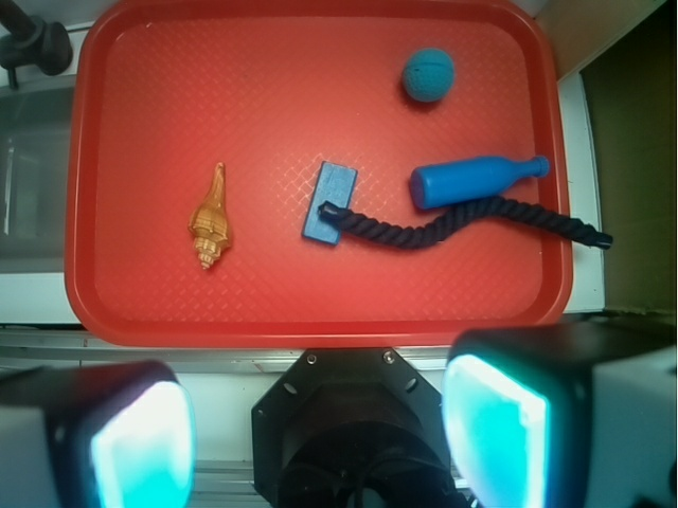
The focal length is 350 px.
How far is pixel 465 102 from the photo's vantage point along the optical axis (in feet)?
0.981

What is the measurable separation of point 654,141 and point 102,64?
1.530 feet

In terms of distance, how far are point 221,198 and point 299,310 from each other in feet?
0.362

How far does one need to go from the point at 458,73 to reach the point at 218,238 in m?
0.251

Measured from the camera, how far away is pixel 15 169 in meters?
0.290

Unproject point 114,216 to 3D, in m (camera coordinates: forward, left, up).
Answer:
(0.288, 0.175, 0.036)

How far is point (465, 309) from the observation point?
0.949ft

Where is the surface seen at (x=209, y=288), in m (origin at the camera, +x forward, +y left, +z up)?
(0.286, 0.093, -0.024)

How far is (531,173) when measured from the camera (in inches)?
10.73

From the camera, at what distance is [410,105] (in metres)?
0.298

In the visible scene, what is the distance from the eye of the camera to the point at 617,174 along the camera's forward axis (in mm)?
284

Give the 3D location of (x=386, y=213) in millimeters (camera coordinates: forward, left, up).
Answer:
(292, -53, 38)

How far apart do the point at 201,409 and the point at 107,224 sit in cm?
17.3

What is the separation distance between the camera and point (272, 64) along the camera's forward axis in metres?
0.298

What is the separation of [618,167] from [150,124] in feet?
1.336

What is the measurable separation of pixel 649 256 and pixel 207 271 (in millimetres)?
360

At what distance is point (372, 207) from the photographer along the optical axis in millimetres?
292

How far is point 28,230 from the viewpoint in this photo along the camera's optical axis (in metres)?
0.288
